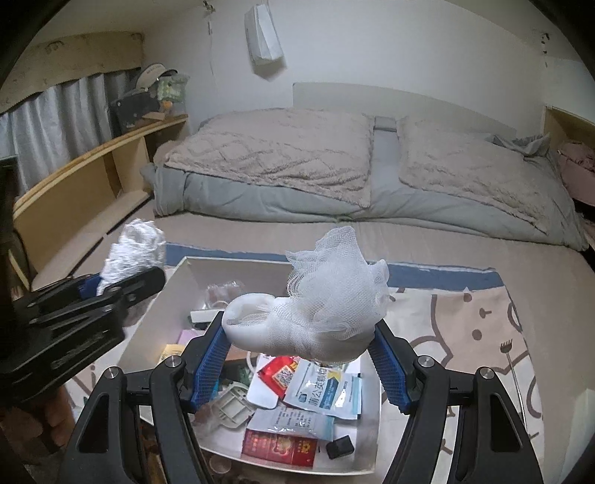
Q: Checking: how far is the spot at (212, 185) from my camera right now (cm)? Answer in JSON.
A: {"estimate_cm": 65.4}
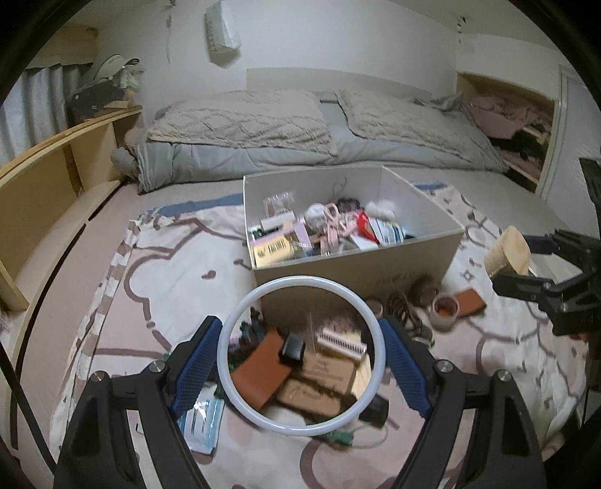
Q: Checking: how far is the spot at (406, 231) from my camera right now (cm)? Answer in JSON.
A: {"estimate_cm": 42.6}
